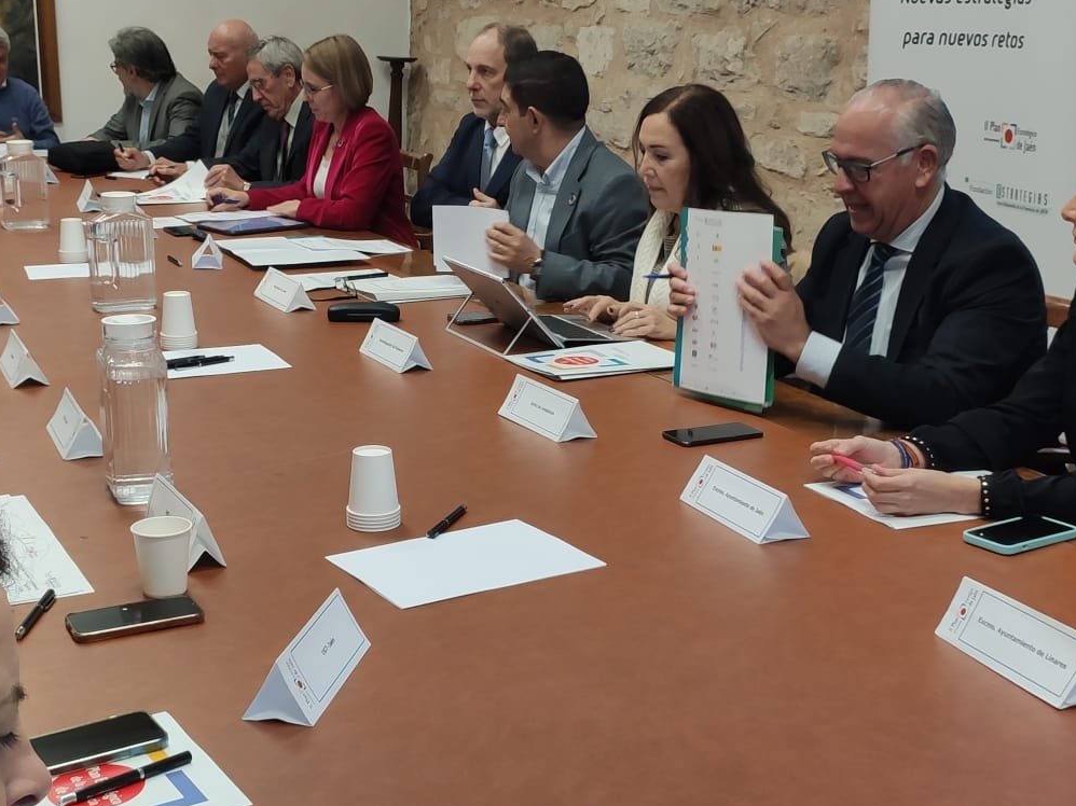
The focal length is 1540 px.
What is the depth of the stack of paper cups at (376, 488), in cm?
206.2
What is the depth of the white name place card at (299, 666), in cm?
157.1
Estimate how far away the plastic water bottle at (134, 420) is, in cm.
224.2
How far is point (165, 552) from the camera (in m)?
1.816
